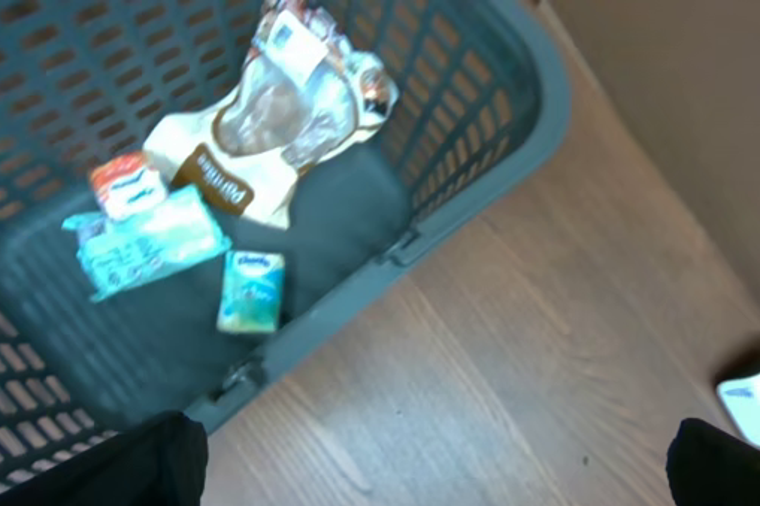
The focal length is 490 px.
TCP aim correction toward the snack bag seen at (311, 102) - left by 10.4cm, up by 1.8cm
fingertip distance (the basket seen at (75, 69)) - 40.3cm
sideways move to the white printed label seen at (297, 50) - left by 11.2cm
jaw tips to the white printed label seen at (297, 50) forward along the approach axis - 37.8cm
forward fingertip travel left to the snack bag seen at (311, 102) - 37.2cm
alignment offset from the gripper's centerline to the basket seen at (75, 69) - left by 25.8cm, up by 5.0cm
